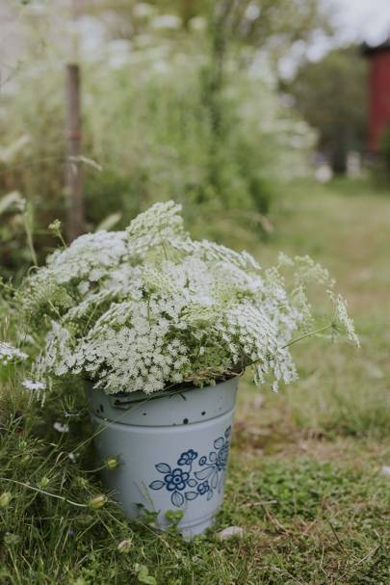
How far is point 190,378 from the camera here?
1.40 metres

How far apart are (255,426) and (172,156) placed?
238 centimetres

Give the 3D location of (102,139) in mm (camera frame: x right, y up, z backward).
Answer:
(-594, 983, -3746)

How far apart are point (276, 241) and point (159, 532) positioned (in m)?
4.81

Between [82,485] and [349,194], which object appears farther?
[349,194]

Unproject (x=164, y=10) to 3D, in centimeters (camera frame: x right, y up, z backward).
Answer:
(-55, 503, -1041)

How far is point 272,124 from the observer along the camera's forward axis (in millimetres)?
6250

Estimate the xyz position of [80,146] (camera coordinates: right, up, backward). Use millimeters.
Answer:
(-564, 721, -2873)

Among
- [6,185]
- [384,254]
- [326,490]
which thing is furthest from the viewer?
[384,254]

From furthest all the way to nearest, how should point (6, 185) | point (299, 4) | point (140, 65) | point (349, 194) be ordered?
point (299, 4) > point (349, 194) > point (140, 65) > point (6, 185)

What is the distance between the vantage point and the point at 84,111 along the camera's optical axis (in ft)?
12.4

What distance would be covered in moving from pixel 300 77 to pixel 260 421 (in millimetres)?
30026

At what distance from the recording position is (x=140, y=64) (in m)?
4.57

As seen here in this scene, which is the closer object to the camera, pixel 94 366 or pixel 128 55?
pixel 94 366

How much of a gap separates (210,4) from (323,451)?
13.7ft

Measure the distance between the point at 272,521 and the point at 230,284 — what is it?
0.72 m

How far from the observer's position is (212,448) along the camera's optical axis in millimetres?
1573

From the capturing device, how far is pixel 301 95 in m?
30.0

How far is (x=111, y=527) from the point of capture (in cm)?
148

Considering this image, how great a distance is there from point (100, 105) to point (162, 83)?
0.93m

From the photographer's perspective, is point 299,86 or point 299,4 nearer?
point 299,4

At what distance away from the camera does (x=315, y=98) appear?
2997 centimetres

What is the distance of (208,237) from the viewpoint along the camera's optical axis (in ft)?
14.0
